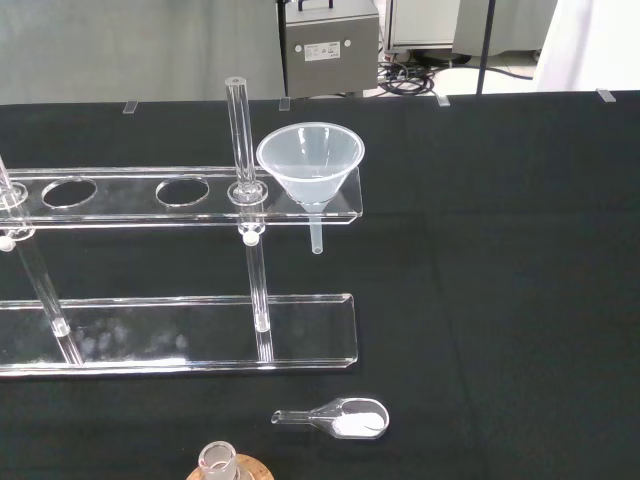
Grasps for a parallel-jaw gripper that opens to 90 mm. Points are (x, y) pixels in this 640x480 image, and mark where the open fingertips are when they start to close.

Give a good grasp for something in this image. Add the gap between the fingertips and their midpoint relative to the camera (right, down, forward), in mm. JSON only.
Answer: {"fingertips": [[341, 449], [346, 389]], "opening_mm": 64, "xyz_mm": [20, 164, 564]}

